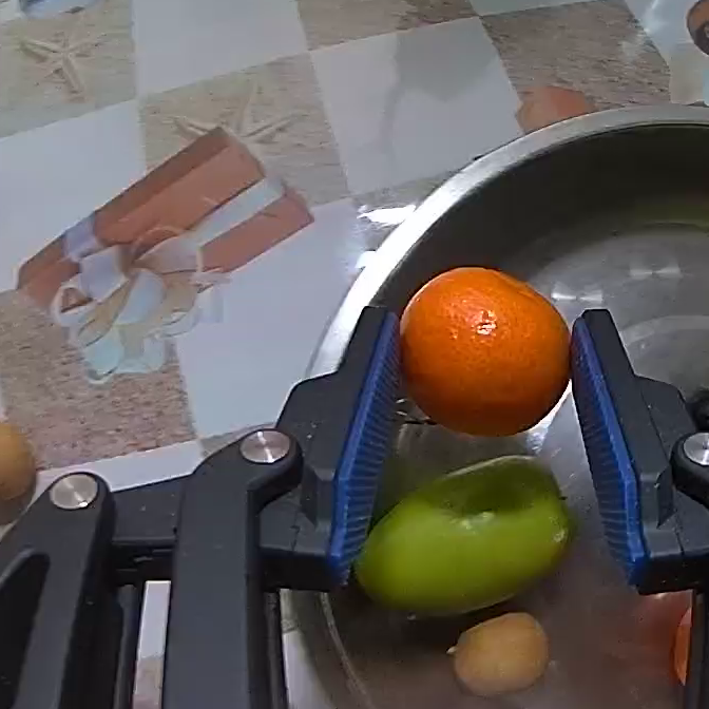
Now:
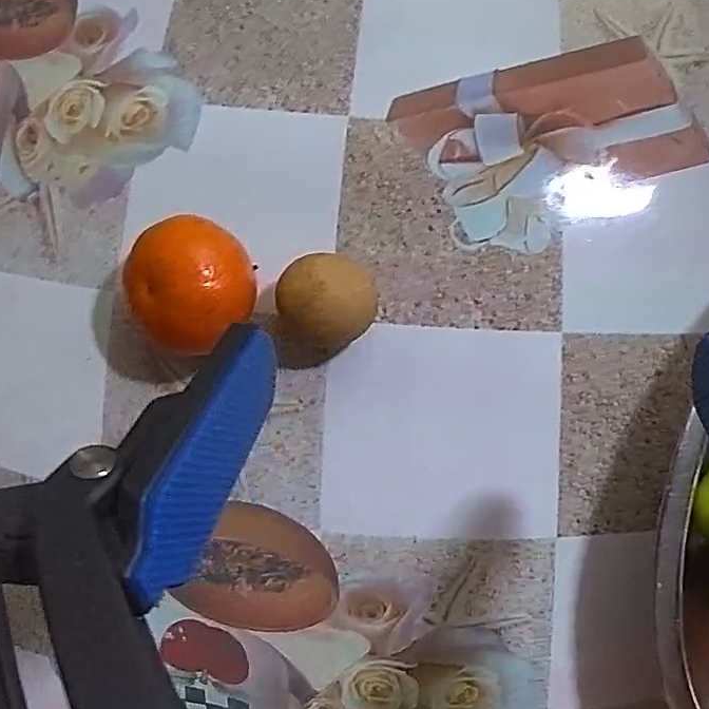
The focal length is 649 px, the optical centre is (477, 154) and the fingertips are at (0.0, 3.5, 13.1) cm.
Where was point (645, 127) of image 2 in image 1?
[235, 213]
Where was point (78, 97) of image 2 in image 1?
out of view
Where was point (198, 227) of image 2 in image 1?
out of view
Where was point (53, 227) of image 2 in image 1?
out of view
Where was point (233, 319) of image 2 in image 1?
out of view
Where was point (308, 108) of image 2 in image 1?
out of view
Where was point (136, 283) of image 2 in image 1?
out of view
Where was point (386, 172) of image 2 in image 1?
[24, 334]
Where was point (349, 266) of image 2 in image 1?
out of view
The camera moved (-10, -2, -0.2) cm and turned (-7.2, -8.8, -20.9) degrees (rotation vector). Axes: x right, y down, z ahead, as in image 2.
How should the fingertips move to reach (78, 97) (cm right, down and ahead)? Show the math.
In image 1: out of view, so can't triangulate
Estimated depth: about 18.6 cm
Right of the camera: about -13.3 cm
Down from the camera: about -1.9 cm
Offset = (right, down, depth) - fingertips = (-13.3, -1.9, 18.6) - (0.0, 3.5, 13.1) = (-13.3, -5.4, 5.5) cm
Would closing now pinch that exact spot? no
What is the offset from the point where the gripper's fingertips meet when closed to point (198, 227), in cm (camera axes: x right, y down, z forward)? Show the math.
In image 1: out of view, so can't triangulate
Estimated depth: about 15.4 cm
Right of the camera: about -7.1 cm
Down from the camera: about 1.9 cm
Offset = (right, down, depth) - fingertips = (-7.1, 1.9, 15.4) - (0.0, 3.5, 13.1) = (-7.1, -1.6, 2.3) cm
Would closing now pinch that exact spot? no
